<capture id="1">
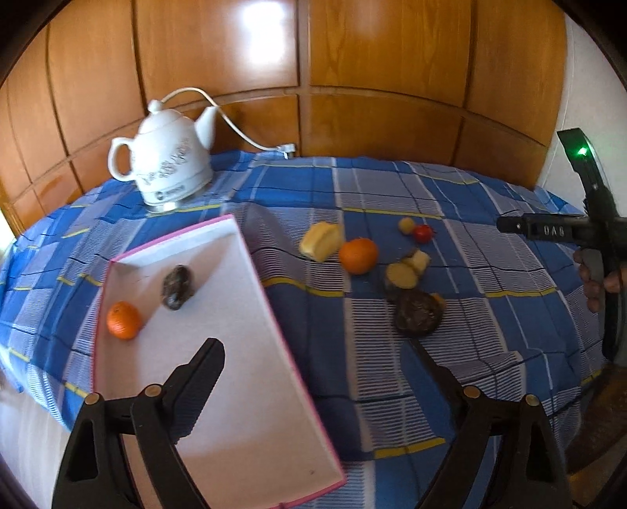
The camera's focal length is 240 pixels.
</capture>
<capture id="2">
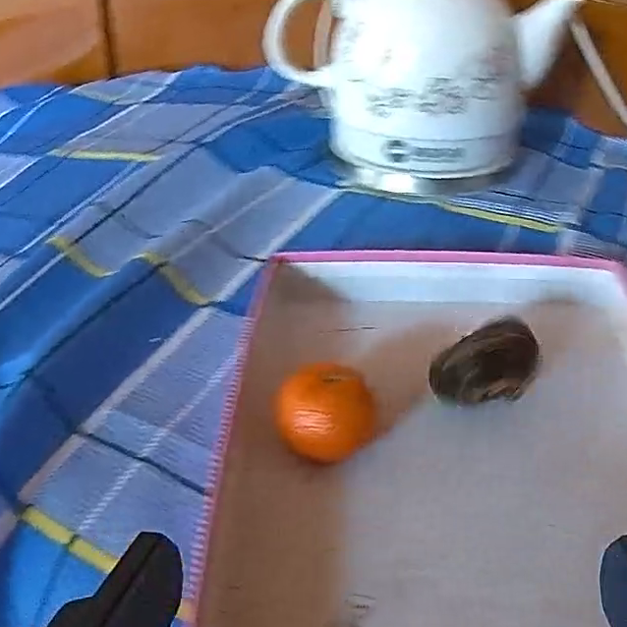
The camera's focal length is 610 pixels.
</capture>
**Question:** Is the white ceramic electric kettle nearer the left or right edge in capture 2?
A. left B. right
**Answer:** B.

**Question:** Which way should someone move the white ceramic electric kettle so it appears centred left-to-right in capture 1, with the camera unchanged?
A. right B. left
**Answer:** A.

